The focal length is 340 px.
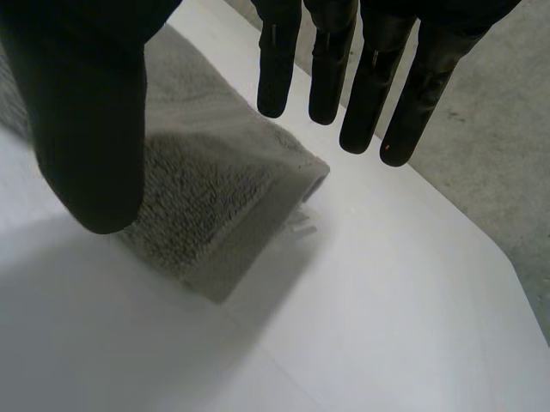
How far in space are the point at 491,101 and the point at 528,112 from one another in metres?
0.053

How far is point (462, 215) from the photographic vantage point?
0.589 meters

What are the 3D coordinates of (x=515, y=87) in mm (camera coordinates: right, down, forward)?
(372, -178, 513)

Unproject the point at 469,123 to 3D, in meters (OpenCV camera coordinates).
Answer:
(0.325, -0.132, 0.552)

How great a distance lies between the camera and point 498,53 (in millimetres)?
508

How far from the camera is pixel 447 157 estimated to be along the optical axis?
0.581m

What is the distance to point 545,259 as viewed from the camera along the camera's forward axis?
0.568 m

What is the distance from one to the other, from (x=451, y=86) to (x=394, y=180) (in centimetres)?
20.0

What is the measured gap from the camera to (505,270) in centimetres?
50.5

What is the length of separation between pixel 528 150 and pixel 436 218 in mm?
205

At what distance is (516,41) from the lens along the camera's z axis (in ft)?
1.625

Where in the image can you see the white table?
[387,326]

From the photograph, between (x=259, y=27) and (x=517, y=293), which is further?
(x=259, y=27)

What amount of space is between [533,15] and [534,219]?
31.2 cm

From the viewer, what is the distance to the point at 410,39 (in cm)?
54.7

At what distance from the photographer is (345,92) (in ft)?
2.009
